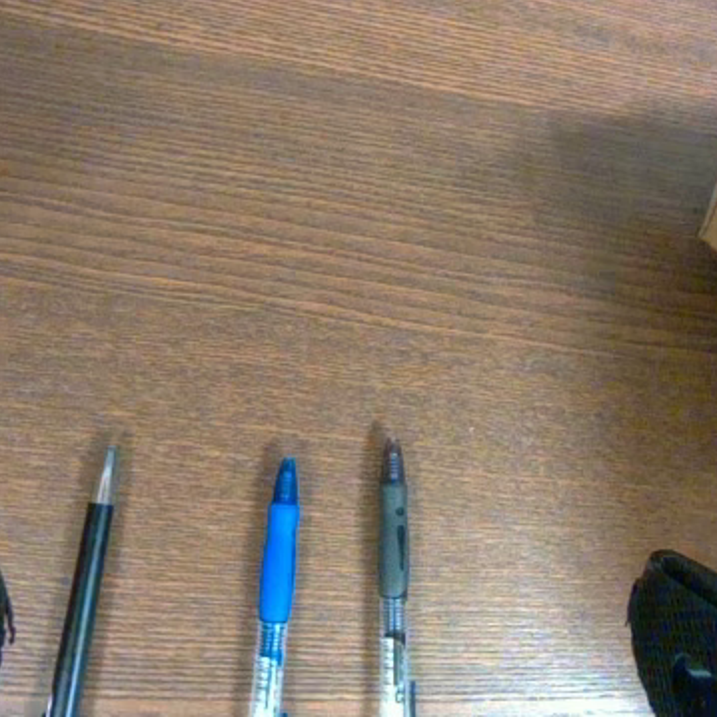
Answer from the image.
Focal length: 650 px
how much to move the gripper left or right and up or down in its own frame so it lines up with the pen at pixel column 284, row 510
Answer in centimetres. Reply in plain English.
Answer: Move 1.6 centimeters left and 7.8 centimeters down.
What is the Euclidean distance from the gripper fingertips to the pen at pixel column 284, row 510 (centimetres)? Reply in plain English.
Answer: I estimate 13.9 centimeters.
